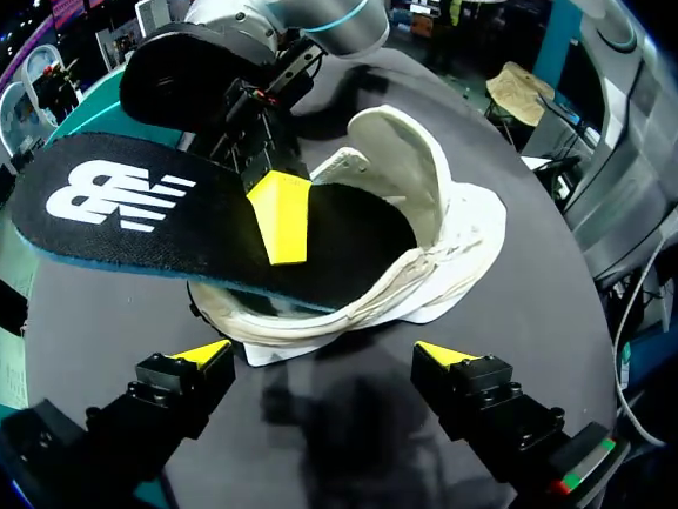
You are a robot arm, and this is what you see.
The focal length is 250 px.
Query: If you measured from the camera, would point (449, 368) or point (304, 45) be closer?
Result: point (449, 368)
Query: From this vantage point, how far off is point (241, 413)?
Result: approx. 0.164 meters
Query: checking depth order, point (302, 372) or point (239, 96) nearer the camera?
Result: point (239, 96)
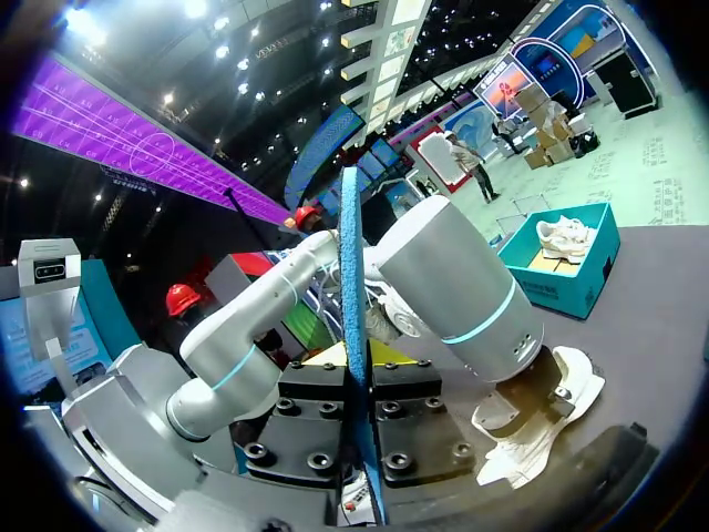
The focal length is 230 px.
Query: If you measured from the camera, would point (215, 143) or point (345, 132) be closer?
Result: point (215, 143)
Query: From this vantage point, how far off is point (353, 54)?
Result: approx. 5.276 meters
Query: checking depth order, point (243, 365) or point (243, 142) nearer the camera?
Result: point (243, 365)
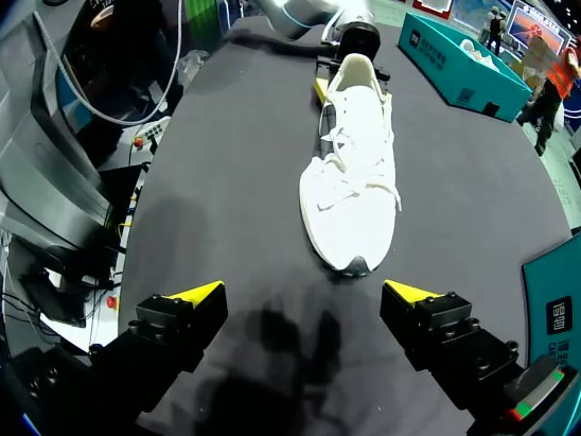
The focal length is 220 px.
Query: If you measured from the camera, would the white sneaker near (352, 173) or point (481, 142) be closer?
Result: the white sneaker near (352, 173)
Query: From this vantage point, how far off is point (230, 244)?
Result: approx. 0.257 meters
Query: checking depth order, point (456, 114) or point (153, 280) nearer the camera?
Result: point (153, 280)
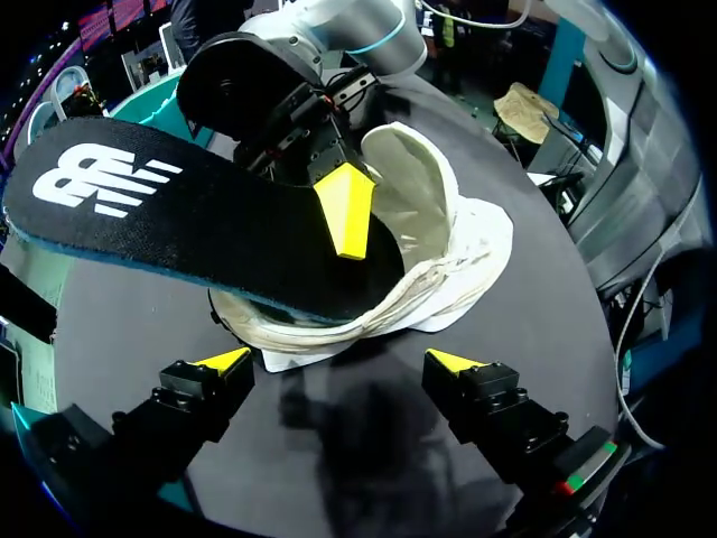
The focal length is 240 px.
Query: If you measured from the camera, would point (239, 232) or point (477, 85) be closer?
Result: point (239, 232)
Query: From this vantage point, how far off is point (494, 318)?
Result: approx. 0.213 meters
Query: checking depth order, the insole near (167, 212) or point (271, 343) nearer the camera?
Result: the insole near (167, 212)
